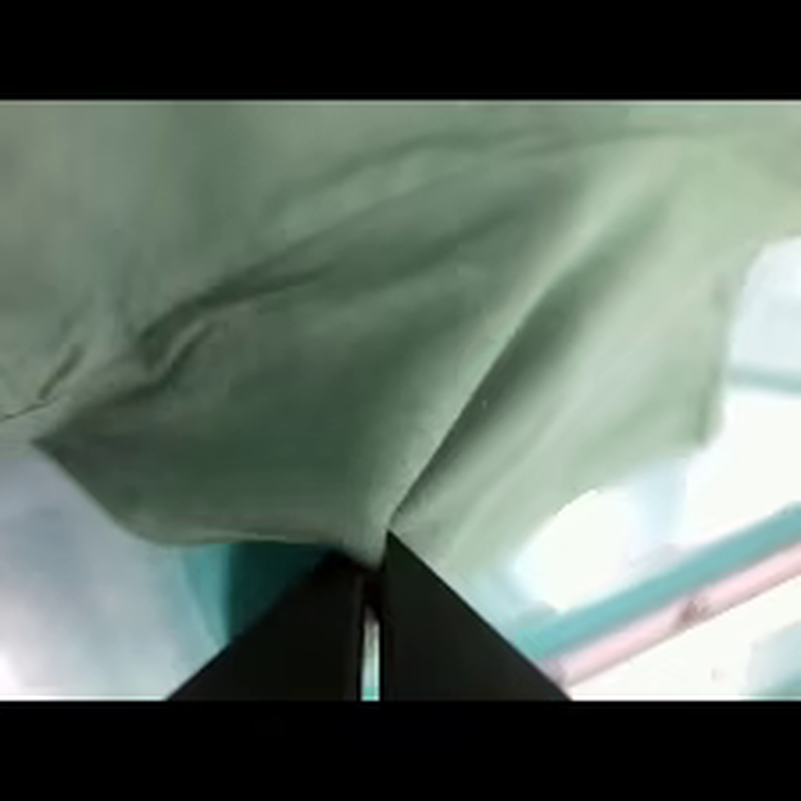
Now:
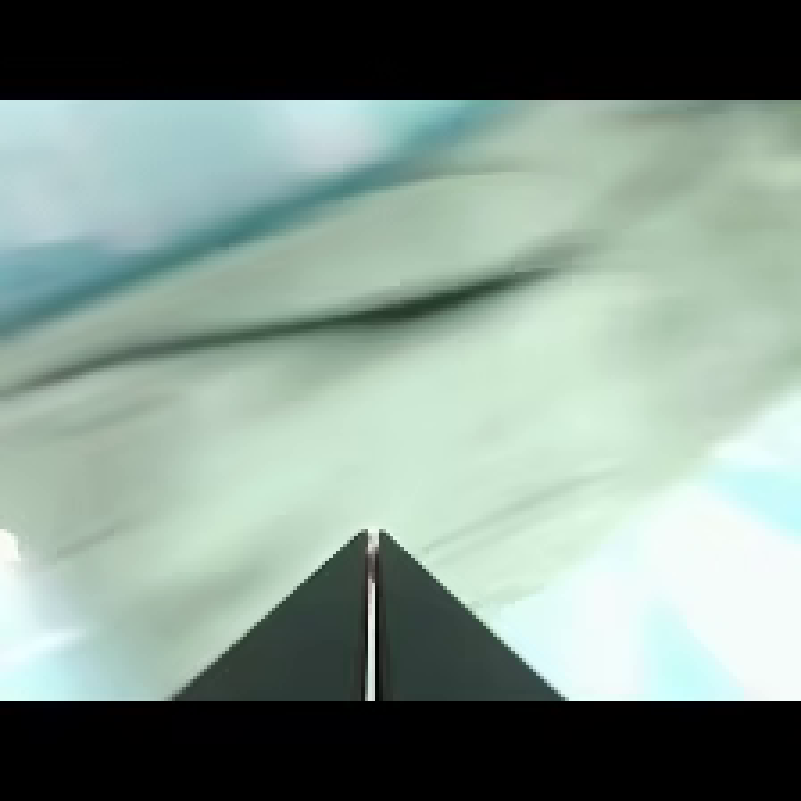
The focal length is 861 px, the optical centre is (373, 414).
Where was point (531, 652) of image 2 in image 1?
out of view
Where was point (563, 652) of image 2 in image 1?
out of view
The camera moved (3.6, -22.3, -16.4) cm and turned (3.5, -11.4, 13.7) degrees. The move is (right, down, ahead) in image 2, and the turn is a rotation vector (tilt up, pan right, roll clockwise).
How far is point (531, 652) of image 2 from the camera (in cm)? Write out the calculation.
In image 1: out of view, so can't triangulate
Depth: about 36.0 cm
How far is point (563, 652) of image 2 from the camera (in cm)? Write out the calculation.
In image 1: out of view, so can't triangulate
Depth: about 36.5 cm
